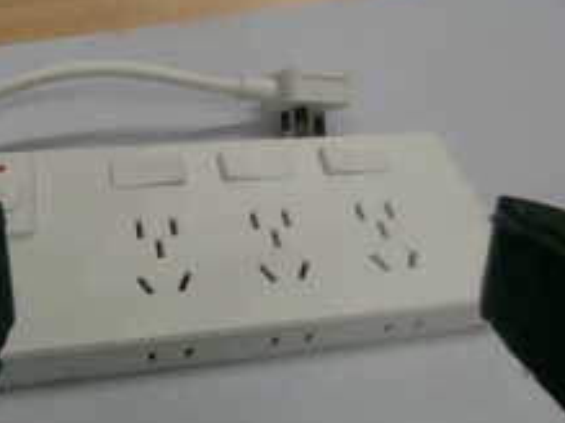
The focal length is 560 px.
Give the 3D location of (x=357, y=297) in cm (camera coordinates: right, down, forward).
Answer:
(2.5, 3.1, 20.8)

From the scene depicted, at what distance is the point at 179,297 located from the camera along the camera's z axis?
0.625 feet

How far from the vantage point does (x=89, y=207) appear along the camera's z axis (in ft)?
0.664

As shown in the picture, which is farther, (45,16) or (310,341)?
(45,16)

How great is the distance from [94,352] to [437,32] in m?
0.296

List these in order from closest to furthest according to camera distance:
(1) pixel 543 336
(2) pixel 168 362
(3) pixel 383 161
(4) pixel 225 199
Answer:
(1) pixel 543 336 → (2) pixel 168 362 → (4) pixel 225 199 → (3) pixel 383 161

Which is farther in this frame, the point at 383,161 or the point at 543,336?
the point at 383,161

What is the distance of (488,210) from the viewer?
0.937ft

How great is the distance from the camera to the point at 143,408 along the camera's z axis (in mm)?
190

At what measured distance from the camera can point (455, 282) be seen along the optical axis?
22.3 cm

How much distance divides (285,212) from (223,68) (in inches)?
4.67

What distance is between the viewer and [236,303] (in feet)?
0.639

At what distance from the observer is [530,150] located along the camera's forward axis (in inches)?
12.61

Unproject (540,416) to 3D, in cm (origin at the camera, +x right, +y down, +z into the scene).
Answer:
(9.3, 7.6, 22.7)

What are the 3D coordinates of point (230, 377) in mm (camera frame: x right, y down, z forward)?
(-19, 60, 205)

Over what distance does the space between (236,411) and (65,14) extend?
0.891ft

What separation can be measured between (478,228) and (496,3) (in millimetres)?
231

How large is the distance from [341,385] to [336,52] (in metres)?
0.198

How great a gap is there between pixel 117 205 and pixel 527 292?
0.500 feet

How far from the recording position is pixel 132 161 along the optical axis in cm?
21.9

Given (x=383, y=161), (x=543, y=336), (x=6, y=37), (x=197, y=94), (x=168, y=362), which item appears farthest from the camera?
(x=6, y=37)

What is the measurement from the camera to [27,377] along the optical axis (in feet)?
0.581
